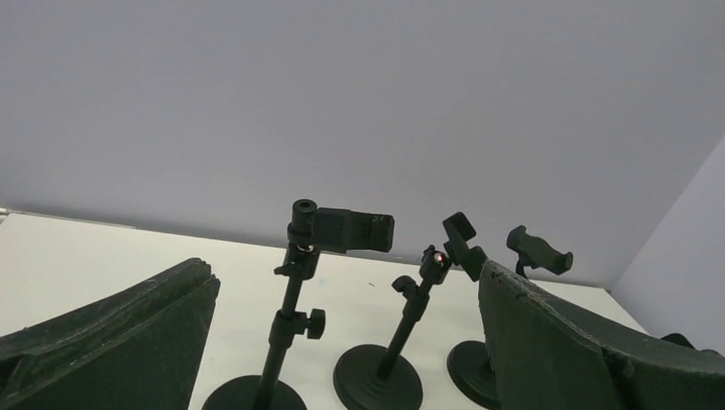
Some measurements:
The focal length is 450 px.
Operator: Work out which of the surface at <85, 392> and the surface at <407, 66> is closer to the camera.
A. the surface at <407, 66>
B. the surface at <85, 392>
Robot: B.
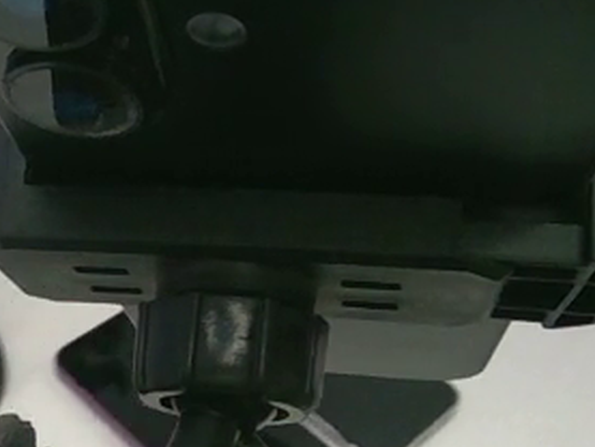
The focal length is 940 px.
Operator: Work out which of the surface at <413, 82> and the surface at <245, 390> is closer to the camera.
A. the surface at <245, 390>
B. the surface at <413, 82>
Robot: B.
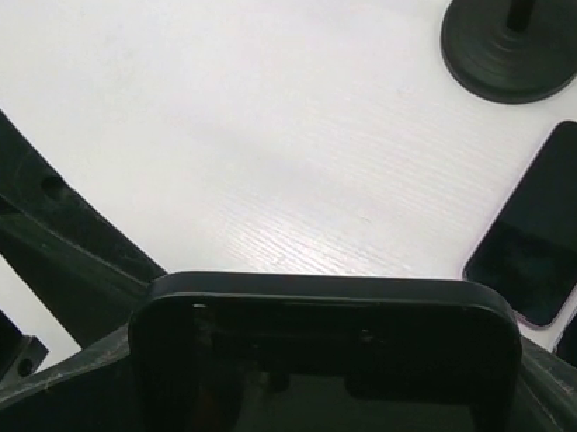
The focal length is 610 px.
Operator: Work out which of the surface at <381, 9> and the surface at <239, 414> is closer to the camera.
A. the surface at <239, 414>
B. the surface at <381, 9>
Robot: A.
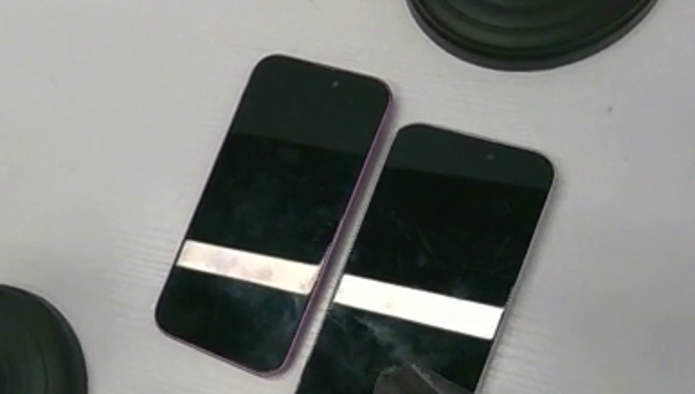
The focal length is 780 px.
Operator: Work out which of the surface at <406, 58> and the surface at <674, 384> is closer to the camera.
A. the surface at <674, 384>
B. the surface at <406, 58>
Robot: A.
